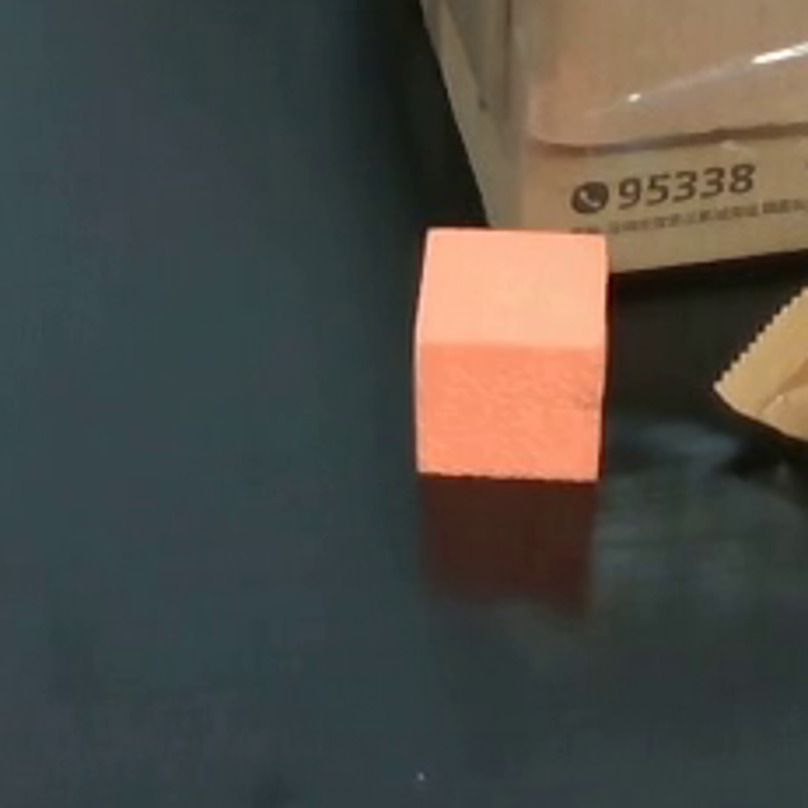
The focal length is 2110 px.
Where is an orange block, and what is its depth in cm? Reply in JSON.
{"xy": [515, 327], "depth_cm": 39.3}
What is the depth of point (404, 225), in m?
0.472
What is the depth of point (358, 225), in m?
0.473
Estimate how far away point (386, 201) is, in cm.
47.9
